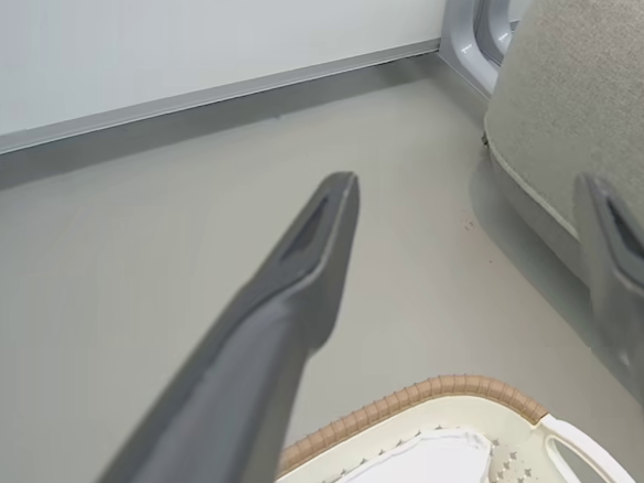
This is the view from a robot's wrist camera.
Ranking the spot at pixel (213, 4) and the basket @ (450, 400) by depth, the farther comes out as the spot at pixel (213, 4).
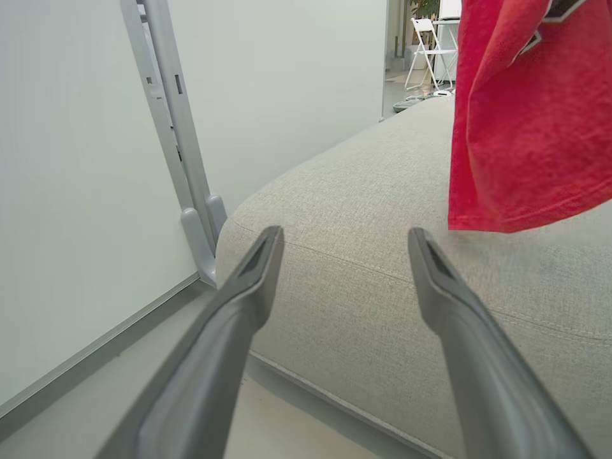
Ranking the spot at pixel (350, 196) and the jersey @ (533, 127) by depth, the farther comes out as the spot at pixel (350, 196).
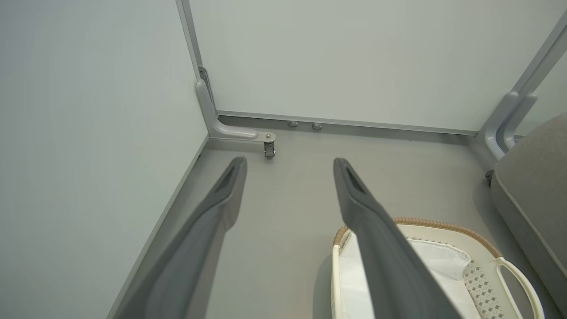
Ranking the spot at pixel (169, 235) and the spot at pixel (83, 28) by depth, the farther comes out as the spot at pixel (169, 235).
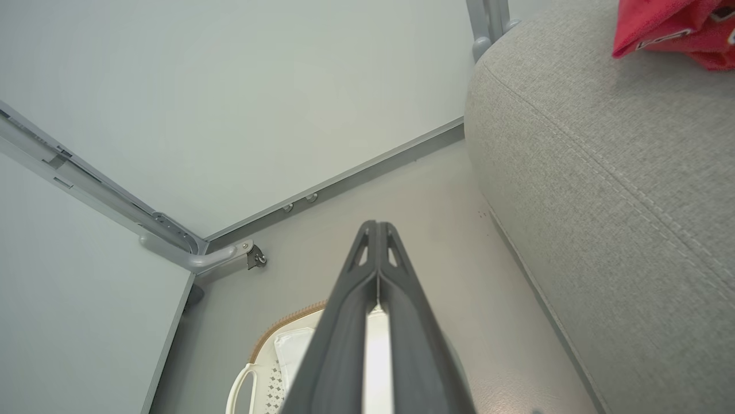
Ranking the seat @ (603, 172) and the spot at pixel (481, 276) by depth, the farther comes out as the spot at pixel (481, 276).
